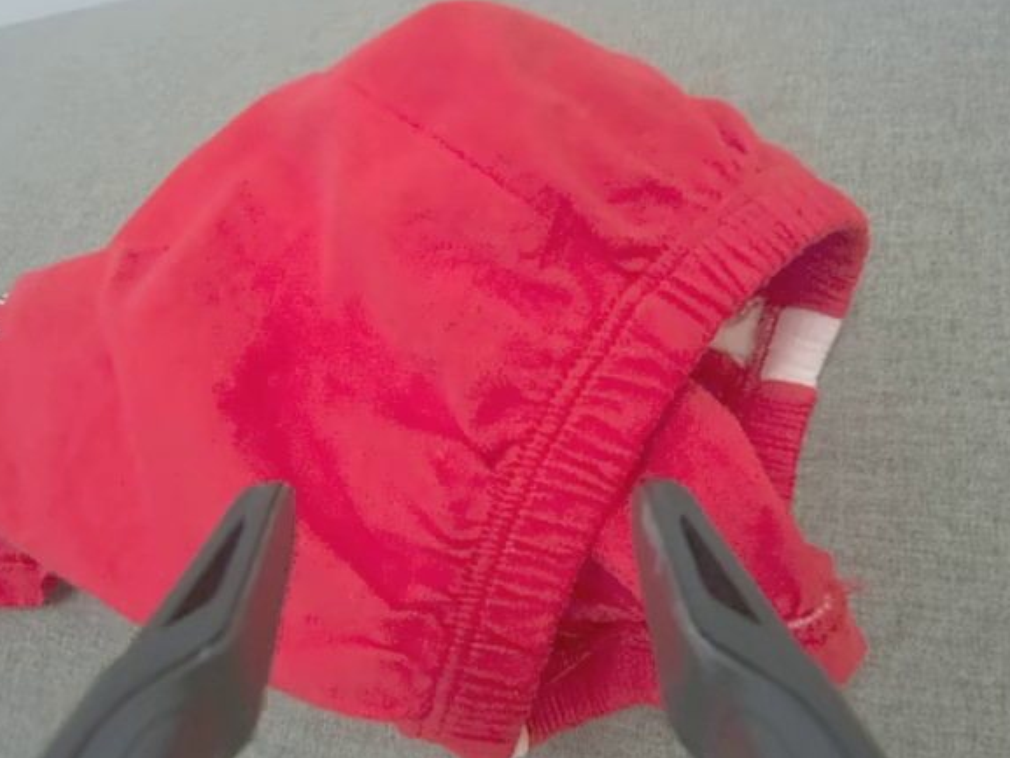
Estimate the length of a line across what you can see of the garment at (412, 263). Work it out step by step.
Actual size ≈ 13.4 cm
Endpoints: (288, 690), (488, 4)
Apparent size = √((488 − 288)² + (690 − 4)²) = 715 px
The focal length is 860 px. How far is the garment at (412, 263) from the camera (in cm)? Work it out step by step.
Distance from the camera = focal length × actual size / apparent size = 860 × 13.4 / 715 = 16.1 cm
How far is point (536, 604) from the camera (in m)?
0.144
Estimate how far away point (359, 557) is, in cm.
15.1
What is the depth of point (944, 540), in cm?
17.5
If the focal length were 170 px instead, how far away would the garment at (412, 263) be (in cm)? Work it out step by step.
Distance from the camera = focal length × actual size / apparent size = 170 × 13.4 / 715 = 3.2 cm
